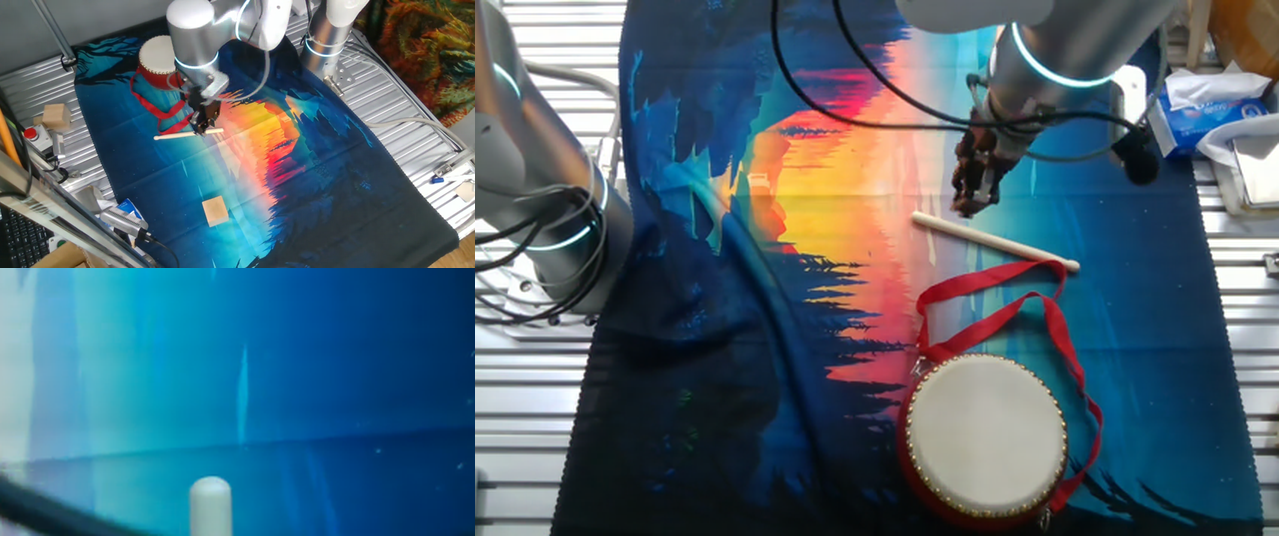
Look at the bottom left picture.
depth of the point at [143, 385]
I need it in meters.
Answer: 0.438 meters
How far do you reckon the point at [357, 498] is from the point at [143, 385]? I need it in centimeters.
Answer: 15.2 centimeters
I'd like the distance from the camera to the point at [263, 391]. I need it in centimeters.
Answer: 45.9 centimeters
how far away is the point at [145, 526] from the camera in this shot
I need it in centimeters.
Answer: 43.2 centimeters
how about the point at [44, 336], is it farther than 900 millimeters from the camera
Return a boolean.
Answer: false
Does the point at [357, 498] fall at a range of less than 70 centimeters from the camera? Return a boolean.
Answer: true
